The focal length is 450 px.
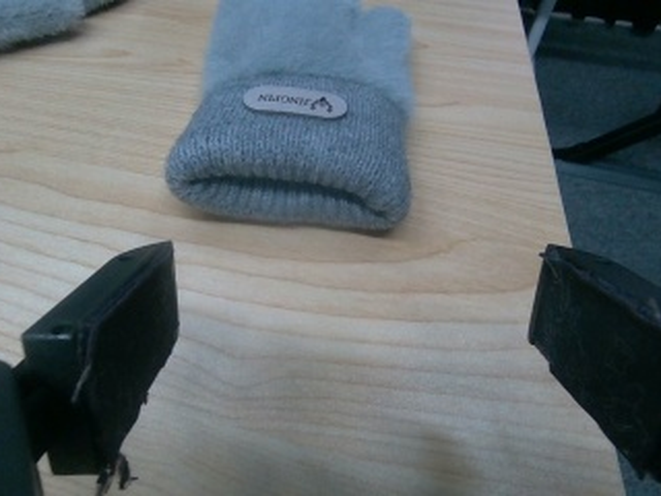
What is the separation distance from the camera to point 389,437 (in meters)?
0.119

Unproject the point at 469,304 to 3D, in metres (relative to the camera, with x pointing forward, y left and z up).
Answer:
(0.150, -0.046, -0.019)

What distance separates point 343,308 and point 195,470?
6.3 centimetres

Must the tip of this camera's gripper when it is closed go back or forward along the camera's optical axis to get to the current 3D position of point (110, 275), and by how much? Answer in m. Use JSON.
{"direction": "back", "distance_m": 0.036}

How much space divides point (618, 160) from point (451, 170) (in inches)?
48.25

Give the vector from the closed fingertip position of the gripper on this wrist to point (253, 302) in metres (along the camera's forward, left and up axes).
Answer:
(0.031, 0.028, -0.011)

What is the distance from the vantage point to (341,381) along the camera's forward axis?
5.06 inches

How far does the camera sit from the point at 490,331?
0.472ft

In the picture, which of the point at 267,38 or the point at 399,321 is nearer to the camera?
the point at 399,321

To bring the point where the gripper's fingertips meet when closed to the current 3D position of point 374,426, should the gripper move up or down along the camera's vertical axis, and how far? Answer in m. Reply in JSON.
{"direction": "down", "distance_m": 0.041}

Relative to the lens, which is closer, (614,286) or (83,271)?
(614,286)

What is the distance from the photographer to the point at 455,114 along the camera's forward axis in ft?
0.745

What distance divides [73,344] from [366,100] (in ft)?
0.465

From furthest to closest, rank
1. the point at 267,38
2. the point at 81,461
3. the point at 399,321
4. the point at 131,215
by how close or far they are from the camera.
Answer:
the point at 267,38
the point at 131,215
the point at 399,321
the point at 81,461

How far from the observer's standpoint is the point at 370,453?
11.6 cm

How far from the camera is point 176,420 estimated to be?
11.7 cm

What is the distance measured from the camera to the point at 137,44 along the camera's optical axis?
0.255 metres

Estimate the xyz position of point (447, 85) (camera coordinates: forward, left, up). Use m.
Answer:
(0.246, -0.063, 0.088)

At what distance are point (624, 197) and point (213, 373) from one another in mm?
1228

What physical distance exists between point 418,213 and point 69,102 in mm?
175

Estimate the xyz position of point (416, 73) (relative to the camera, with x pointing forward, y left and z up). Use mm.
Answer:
(253, -48, 98)

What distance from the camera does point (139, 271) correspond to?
0.259 ft

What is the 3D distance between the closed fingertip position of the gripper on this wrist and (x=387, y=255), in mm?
52

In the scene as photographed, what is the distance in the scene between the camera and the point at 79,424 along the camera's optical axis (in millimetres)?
63

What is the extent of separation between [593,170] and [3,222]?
1.283 m

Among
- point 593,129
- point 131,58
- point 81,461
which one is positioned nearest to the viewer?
point 81,461

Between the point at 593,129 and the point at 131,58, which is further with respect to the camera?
the point at 593,129
